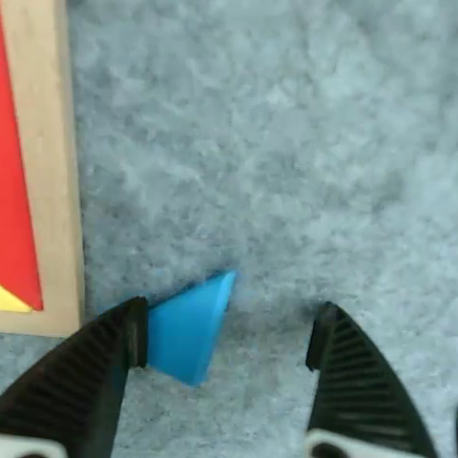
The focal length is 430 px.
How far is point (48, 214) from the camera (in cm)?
9.6
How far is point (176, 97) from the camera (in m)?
0.089
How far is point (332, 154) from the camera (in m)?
0.094
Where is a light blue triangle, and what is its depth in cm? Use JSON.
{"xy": [189, 324], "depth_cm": 11.2}
